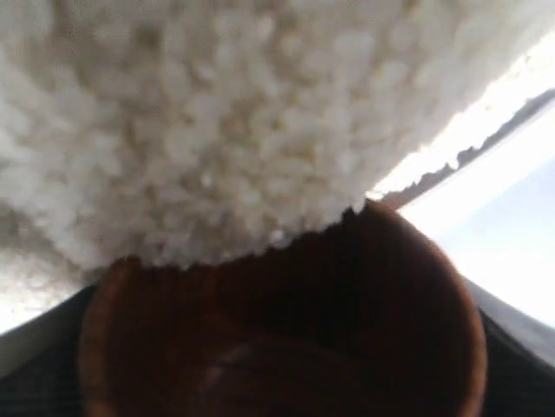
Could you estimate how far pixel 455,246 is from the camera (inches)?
21.0
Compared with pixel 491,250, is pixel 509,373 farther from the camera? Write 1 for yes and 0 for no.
0
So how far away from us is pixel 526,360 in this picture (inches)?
2.9
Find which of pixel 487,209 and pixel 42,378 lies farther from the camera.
pixel 487,209
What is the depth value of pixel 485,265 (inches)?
20.2
